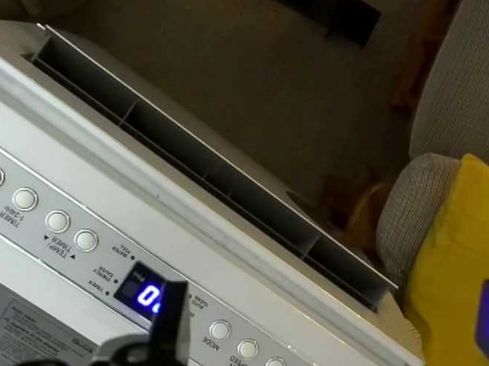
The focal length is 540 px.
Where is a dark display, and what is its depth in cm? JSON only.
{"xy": [138, 293], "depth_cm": 38.0}
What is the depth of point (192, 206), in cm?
39.2
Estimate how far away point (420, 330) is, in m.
0.73
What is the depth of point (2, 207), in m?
0.36
